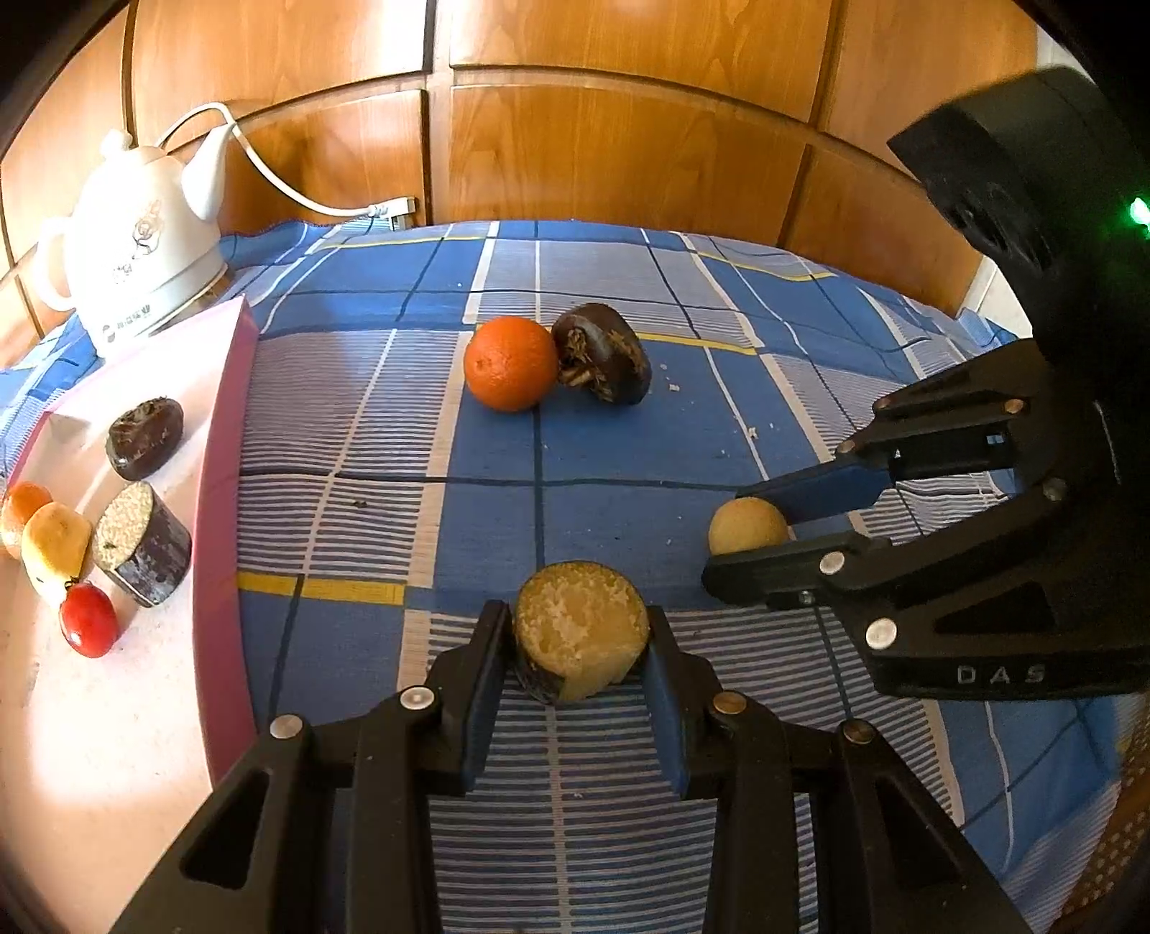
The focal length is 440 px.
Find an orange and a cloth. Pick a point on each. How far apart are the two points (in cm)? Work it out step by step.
Orange: at (509, 358), depth ≈ 16.1 cm
Cloth: at (393, 504), depth ≈ 14.5 cm
Offset across the image ≈ 6.7 cm
Depth offset = 16.1 - 14.5 = 1.6 cm
Distance = √(offset across the image² + depth offset²) = √(6.7² + 1.6²) = 6.9 cm
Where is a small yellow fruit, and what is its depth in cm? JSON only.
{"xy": [748, 523], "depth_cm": 13.2}
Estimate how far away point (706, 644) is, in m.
0.12
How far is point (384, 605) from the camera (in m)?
0.12
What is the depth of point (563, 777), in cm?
9.6
